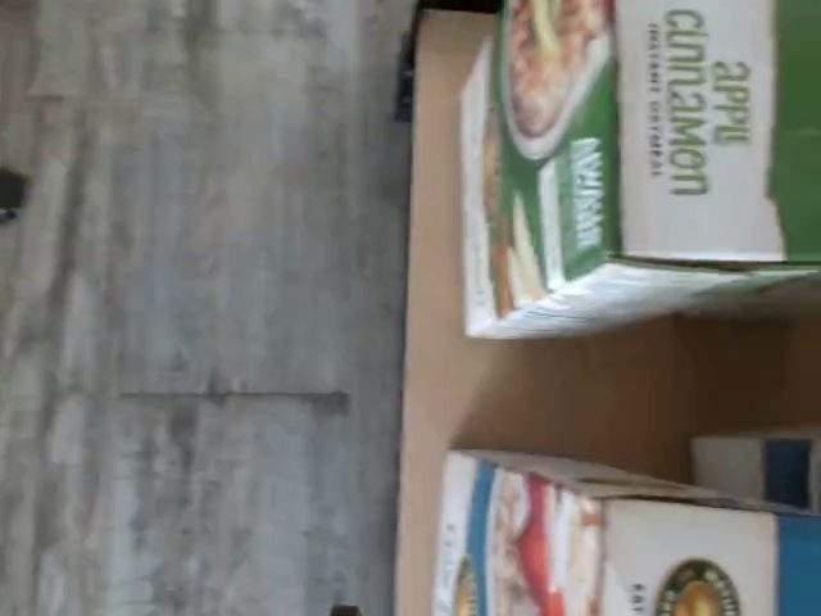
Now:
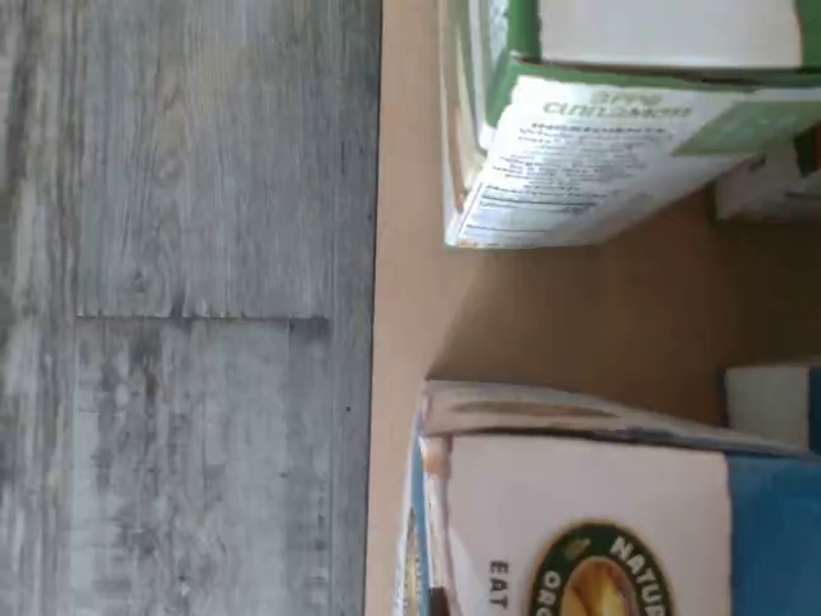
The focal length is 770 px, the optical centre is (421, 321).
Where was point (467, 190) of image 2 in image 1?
[517, 307]
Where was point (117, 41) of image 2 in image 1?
[162, 151]
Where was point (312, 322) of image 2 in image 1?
[333, 397]
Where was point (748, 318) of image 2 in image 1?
[706, 398]
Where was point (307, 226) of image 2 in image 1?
[328, 313]
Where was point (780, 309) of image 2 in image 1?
[730, 391]
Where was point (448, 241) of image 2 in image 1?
[471, 334]
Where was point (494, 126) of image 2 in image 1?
[568, 281]
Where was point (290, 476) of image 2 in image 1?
[310, 534]
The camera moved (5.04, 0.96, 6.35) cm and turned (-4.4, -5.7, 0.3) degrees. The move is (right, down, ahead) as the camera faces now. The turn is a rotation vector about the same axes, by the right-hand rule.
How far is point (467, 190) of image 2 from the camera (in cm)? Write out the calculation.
Same point in image 1: (517, 307)
Lens distortion: small
Without the rotation = (517, 307) rotated by (4.4, 5.7, -0.3) degrees = (596, 246)
Disparity in x = 596 - 467 = 129 px
Pixels from centre = 596 - 421 = 175 px
Depth = (focal length * move right - pixels from centre * move ahead) / disparity = (770 * 5.04 - 175 * 6.35) / 129 = (3880.8 - 1111.25) / 129 = 2769.55 / 129 = 21.5 cm
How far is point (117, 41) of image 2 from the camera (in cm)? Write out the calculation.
Same point in image 1: (162, 151)
Lens distortion: small
Without the rotation = (162, 151) rotated by (4.4, 5.7, -0.3) degrees = (240, 95)
Disparity in x = 240 - 117 = 123 px
Pixels from centre = 240 - 421 = -181 px
Depth = (focal length * move right - pixels from centre * move ahead) / disparity = (770 * 5.04 - (-181) * 6.35) / 123 = (3880.8 - (-1149.35)) / 123 = 5030.15 / 123 = 40.9 cm
